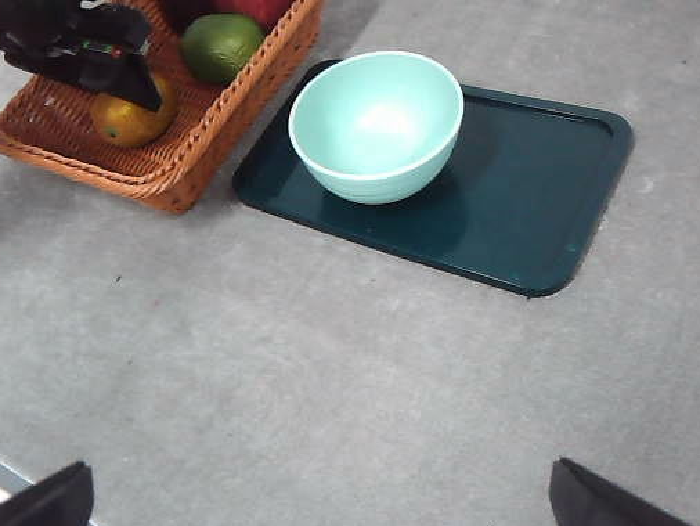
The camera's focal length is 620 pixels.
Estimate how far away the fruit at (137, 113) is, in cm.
49.7
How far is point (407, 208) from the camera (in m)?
0.454
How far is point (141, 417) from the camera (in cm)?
41.6
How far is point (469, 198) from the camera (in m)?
0.447
